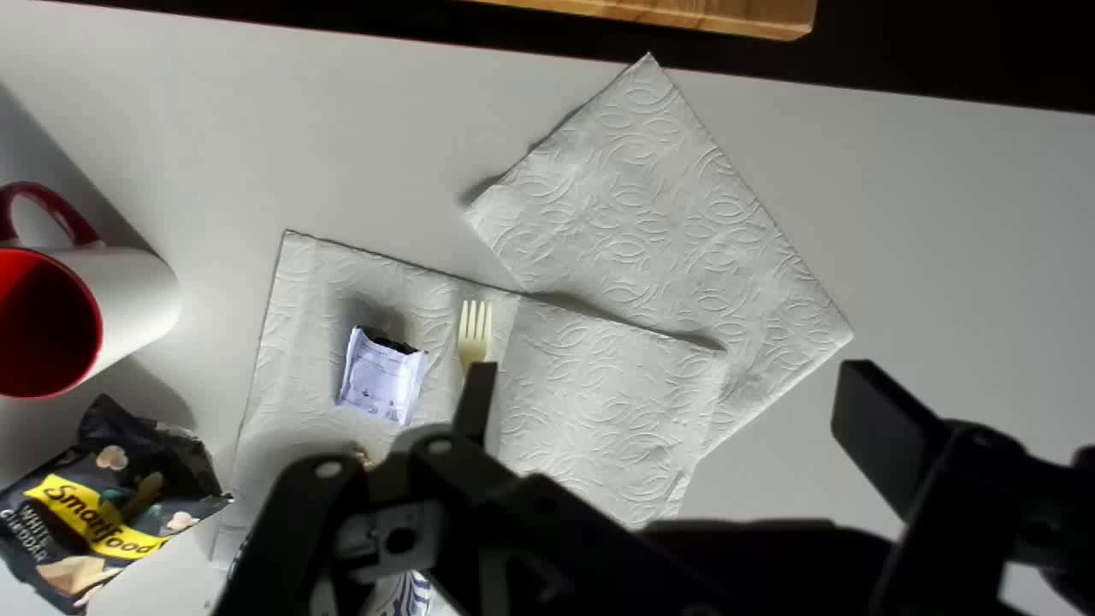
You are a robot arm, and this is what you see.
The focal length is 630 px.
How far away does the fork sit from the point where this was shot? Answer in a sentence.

Looking through the camera, the fork is about 48.4 centimeters away.

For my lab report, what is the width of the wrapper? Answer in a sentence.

Side to side, the width of the wrapper is about 5.8 centimeters.

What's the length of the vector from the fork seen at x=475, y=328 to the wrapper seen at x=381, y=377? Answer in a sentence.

The 3D distance between the fork and the wrapper comes to 7.9 centimeters.

